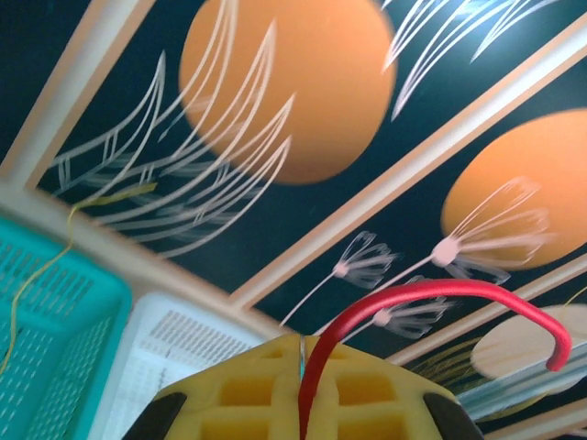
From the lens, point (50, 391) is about 41.2 centimeters away.
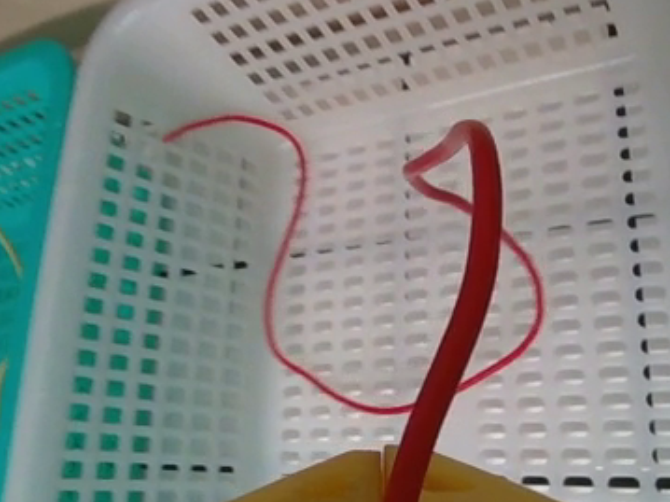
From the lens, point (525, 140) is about 31.4 centimeters away.
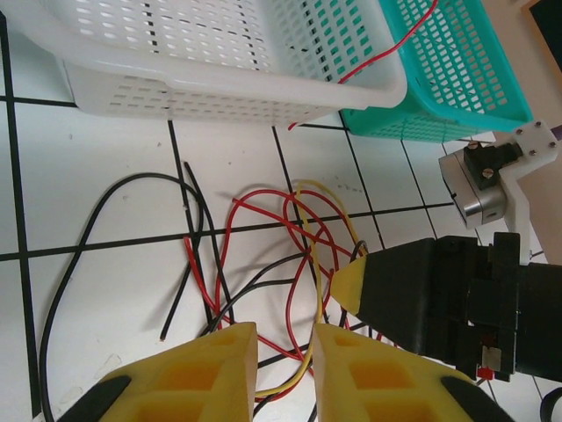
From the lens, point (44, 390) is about 17.7 centimeters away.
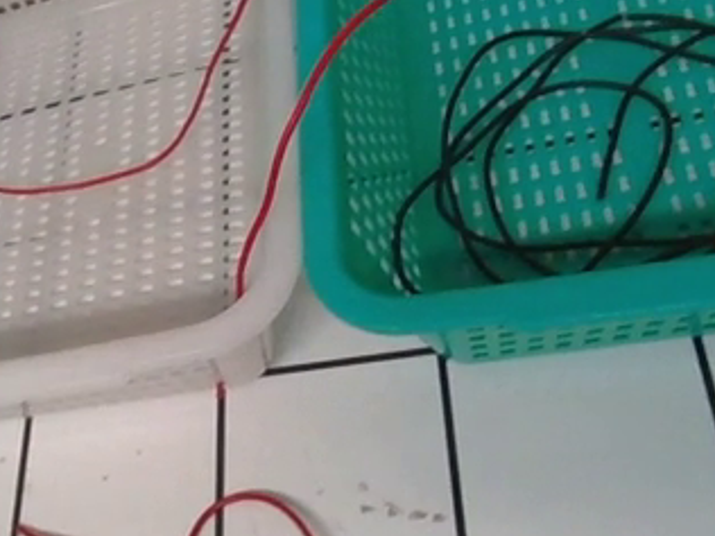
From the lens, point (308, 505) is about 36.7 centimeters away.
